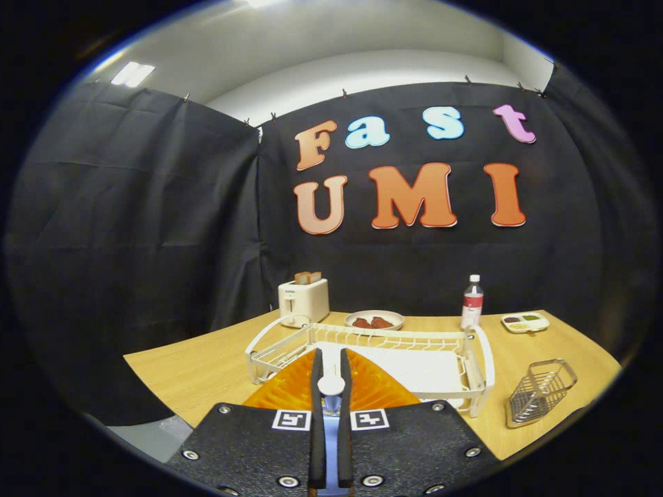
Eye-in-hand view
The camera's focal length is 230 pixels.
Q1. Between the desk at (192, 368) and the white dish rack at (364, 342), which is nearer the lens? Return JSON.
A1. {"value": "desk"}

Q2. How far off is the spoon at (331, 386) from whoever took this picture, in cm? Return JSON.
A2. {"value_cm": 9.0}

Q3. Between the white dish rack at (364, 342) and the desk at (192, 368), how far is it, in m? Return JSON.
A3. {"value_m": 0.447}

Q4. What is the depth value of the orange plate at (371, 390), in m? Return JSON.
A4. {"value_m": 0.085}

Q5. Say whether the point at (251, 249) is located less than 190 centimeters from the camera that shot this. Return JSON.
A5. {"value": true}

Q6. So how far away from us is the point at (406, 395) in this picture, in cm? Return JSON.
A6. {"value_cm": 7.7}

